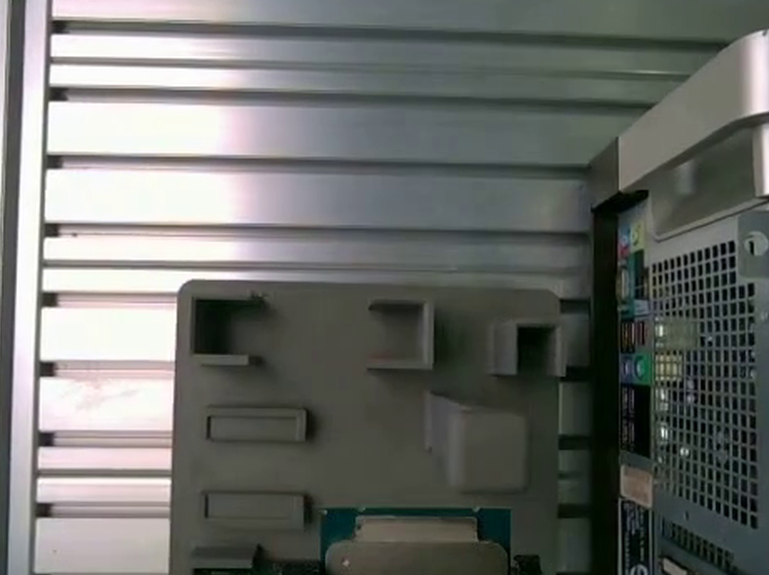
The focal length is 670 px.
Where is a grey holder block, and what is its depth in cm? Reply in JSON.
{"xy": [476, 440], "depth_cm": 23.6}
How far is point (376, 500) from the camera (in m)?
0.372
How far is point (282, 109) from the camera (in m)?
0.388
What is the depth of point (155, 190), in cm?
38.2
